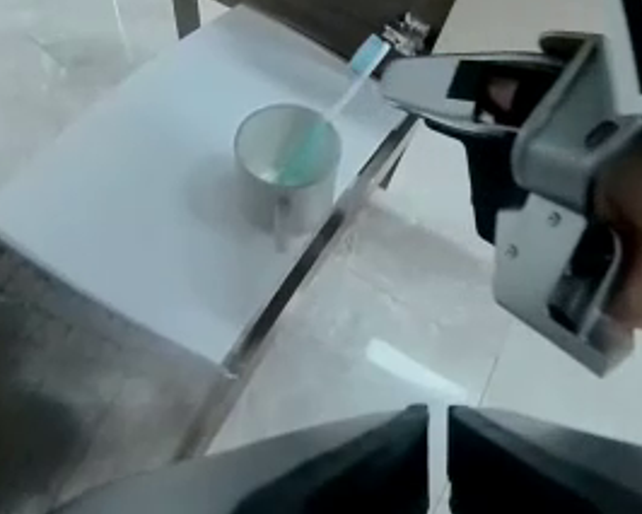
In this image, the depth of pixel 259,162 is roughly 30.2 centimetres.
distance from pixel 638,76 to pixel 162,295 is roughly 35.6 centimetres
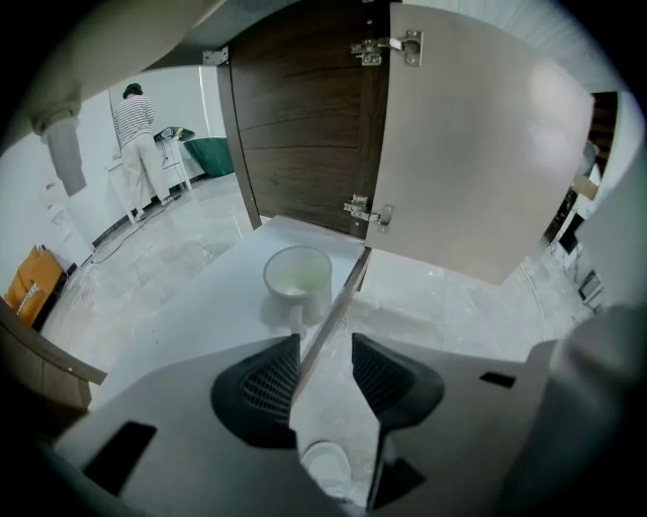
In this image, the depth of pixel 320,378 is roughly 33.4 centimetres.
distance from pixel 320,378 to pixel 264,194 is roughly 54.8 centimetres
